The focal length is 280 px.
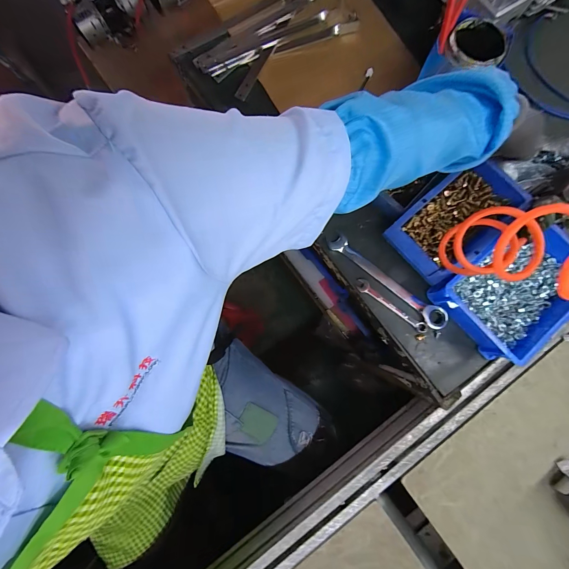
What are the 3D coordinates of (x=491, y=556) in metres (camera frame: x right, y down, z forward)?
(0.303, 0.396, 0.415)

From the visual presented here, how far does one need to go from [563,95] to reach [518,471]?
651mm

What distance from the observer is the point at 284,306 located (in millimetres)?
1146

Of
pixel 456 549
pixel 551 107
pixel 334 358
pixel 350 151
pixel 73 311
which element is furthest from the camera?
pixel 334 358

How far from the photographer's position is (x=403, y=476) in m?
0.434

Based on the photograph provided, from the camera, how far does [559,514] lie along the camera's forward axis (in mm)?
422

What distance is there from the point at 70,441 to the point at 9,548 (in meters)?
0.072

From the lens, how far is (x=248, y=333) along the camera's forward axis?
117.3 centimetres

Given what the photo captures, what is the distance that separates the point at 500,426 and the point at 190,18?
187.8cm

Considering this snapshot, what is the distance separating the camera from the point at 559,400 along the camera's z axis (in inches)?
17.85

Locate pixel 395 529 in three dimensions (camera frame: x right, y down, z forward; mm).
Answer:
(163, 361, 420)

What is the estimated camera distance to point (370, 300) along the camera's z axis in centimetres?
46.1

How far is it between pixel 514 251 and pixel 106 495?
491mm

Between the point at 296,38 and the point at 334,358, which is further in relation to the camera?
the point at 334,358

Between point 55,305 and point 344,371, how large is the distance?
3.492ft

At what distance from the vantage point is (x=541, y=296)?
43.8 centimetres

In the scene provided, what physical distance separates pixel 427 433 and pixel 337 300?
467 mm

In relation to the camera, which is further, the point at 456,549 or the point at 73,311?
the point at 456,549

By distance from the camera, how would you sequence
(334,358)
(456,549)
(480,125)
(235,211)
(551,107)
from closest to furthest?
1. (235,211)
2. (480,125)
3. (456,549)
4. (551,107)
5. (334,358)

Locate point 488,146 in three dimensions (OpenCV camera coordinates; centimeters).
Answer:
(24.6, -16.6, 34.3)

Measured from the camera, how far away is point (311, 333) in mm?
1124

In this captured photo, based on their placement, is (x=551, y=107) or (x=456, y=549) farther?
(x=551, y=107)

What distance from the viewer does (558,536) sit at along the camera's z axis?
0.420m
